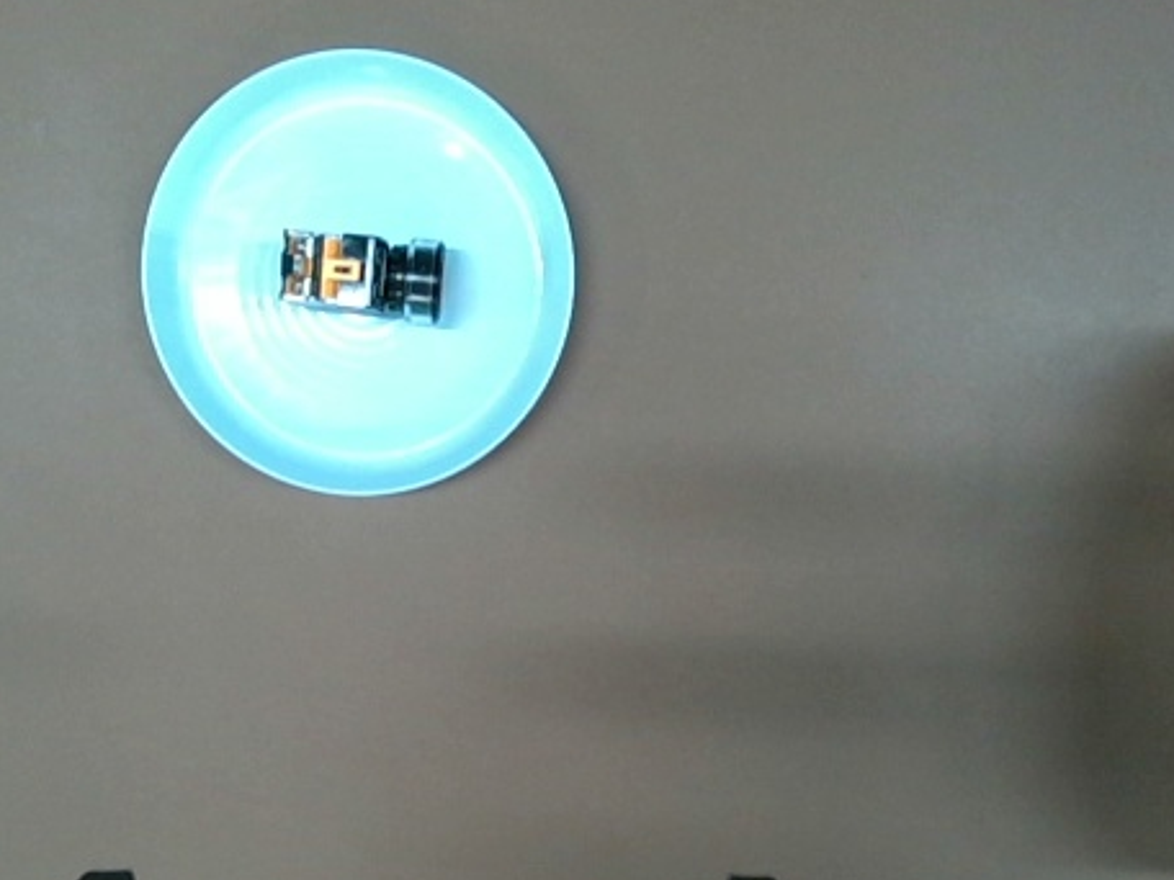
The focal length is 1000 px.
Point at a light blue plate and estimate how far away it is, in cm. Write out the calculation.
Location: (341, 142)
Endpoints: (357, 50), (357, 492)
Apparent size = 492 − 50 = 442 px
Actual size ≈ 18.5 cm
Depth = focal length × actual size ÷ apparent size = 1000 × 18.5 ÷ 442 = 41.9 cm
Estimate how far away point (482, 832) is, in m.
0.48
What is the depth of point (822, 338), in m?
0.44
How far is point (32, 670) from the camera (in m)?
0.47
